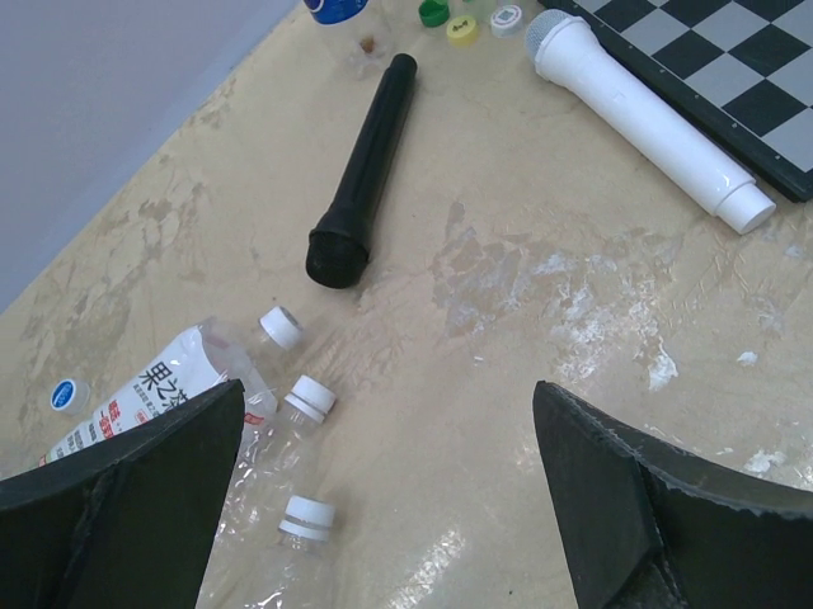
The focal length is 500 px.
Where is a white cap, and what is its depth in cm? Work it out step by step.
Location: (277, 322)
Edge pixels: (268, 313), (298, 343)
Size in pixels = sqrt((298 - 268)^2 + (343 - 313)^2) = 42 px
True size ≈ 3.0 cm
Distance = focal length * true size / size in pixels = 500 * 3.0 / 42 = 35.7 cm
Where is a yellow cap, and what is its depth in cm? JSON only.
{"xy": [461, 31], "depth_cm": 46.3}
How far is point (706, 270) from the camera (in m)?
0.317
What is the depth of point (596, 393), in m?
0.310
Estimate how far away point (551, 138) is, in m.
0.395
